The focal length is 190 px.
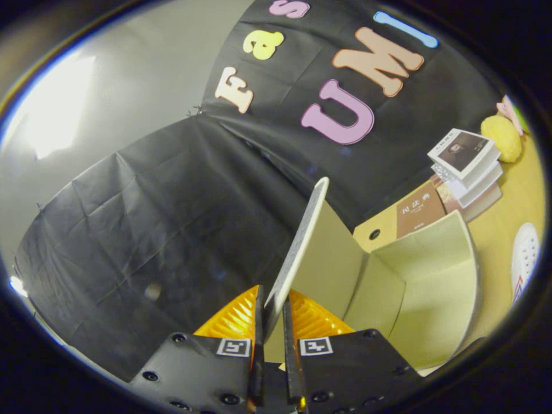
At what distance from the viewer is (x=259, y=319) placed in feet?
0.289

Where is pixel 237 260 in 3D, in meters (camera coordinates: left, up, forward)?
(0.164, -0.256, 0.754)

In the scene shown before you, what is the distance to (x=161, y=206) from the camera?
2.422ft

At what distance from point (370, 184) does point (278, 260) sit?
26.69 inches

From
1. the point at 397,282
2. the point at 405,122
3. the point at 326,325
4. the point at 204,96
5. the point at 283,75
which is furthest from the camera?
the point at 204,96

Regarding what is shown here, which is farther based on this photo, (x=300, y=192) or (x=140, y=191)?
(x=300, y=192)

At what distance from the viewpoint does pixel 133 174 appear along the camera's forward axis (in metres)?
0.750

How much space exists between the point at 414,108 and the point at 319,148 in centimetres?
60.1

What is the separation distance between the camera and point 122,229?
598 millimetres

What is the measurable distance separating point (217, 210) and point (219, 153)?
44.9 cm

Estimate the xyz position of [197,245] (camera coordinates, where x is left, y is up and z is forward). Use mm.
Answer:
(326, -179, 720)

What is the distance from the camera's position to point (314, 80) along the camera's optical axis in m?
0.740

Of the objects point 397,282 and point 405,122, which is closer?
point 397,282

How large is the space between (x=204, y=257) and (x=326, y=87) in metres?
1.076

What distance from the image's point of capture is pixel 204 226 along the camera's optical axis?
78.2 cm

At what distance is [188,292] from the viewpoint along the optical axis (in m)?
0.595

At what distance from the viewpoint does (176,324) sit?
49.7 centimetres

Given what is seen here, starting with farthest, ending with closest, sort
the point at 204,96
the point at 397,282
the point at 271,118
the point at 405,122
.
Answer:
the point at 204,96 → the point at 271,118 → the point at 405,122 → the point at 397,282

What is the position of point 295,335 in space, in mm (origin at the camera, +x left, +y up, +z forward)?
(-10, -74, 73)

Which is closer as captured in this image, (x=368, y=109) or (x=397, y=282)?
(x=397, y=282)

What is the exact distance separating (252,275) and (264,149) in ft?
2.888

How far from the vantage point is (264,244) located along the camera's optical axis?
84.9cm

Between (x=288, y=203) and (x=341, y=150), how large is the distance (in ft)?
1.474
